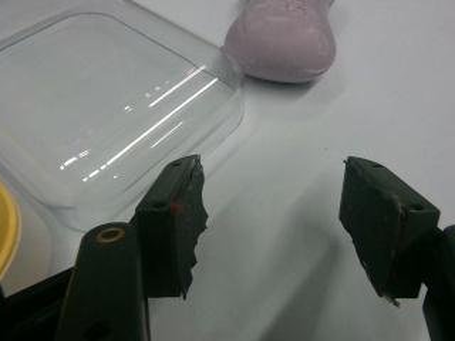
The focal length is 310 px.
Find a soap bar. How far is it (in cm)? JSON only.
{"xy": [283, 43], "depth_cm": 13.1}
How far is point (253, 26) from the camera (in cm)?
13.3
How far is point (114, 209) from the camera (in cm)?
11.8
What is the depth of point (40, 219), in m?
0.115
